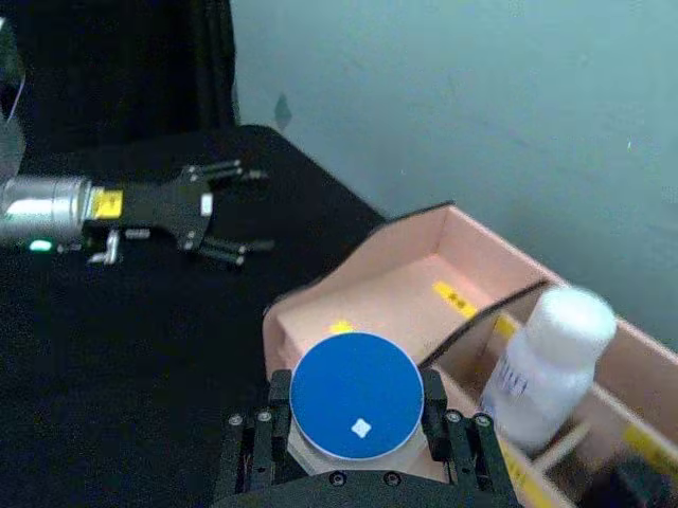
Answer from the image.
camera proximity the white bottle near (546,365) vs the blue-lidded jar near (357,395) ... blue-lidded jar
width across the blue-lidded jar near (357,395) (mm) ... 47
